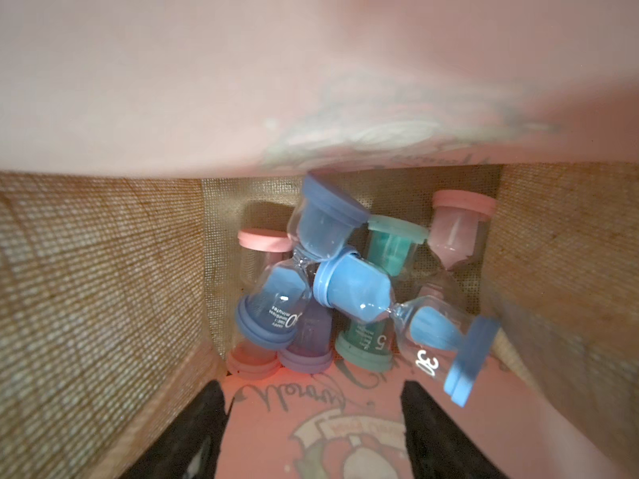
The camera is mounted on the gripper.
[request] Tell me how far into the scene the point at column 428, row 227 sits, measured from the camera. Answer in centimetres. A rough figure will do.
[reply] 19 centimetres
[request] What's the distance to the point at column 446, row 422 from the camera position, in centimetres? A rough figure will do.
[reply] 7 centimetres
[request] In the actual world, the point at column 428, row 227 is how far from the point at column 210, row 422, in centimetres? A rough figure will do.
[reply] 17 centimetres
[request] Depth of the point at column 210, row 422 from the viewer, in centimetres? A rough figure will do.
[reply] 8 centimetres
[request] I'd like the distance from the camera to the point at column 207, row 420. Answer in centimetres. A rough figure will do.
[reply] 8 centimetres
